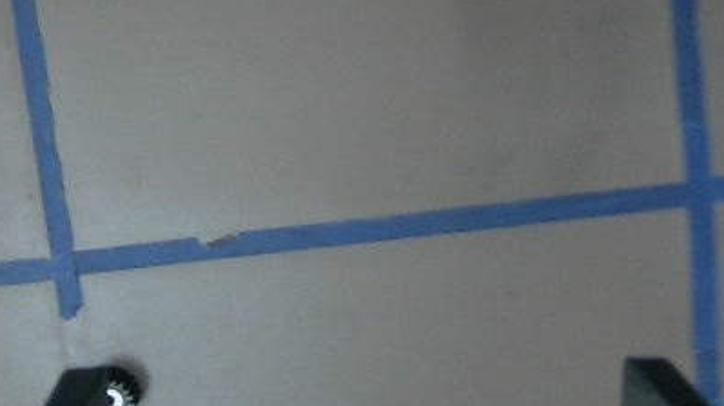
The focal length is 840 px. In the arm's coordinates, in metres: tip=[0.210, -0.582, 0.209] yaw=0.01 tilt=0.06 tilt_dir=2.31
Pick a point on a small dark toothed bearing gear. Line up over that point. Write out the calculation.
Small dark toothed bearing gear: pixel (122, 386)
Where the gripper would land: (347, 184)
Error right in the image ≈ -0.102 m
Error up in the image ≈ -0.090 m
Image right, in the arm's axes = (cos(yaw), sin(yaw)) = (cos(0.01), sin(0.01)) = (1.000, 0.010)
Image up, in the arm's axes = (-sin(yaw), cos(yaw)) = (-0.010, 1.000)
Move = error right × image right + error up × image up = -0.102 × (1.000, 0.010) + (-0.090) × (-0.010, 1.000) = (-0.101, -0.091) m
New position = tip + move = (0.210, -0.582) + (-0.101, -0.091) = (0.109, -0.673) m
Distance to move = √((-0.101)² + (-0.091)²) = 0.136 m
Lined up before the move (within 0.02 m)? 0.136 ≥ 0.02, so no
